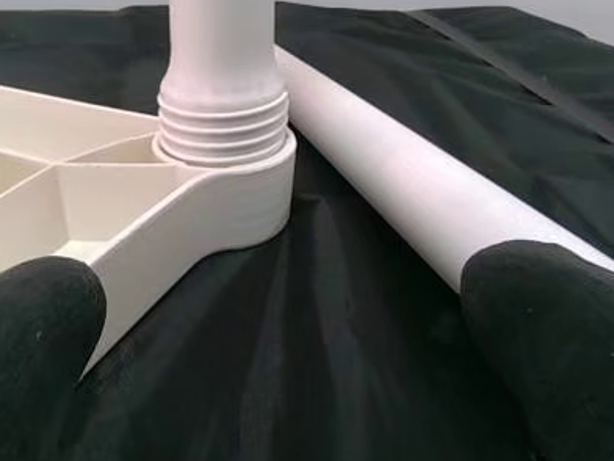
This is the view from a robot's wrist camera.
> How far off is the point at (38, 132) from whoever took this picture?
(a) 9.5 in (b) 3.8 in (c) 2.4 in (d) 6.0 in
(a)
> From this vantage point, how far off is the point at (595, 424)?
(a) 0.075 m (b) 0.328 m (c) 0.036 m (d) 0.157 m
(a)
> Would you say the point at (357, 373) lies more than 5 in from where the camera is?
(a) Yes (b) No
(a)
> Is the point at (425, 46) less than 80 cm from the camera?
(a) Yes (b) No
(a)
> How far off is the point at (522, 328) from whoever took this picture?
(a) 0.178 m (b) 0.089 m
(b)
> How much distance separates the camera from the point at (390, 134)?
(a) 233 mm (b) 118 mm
(a)
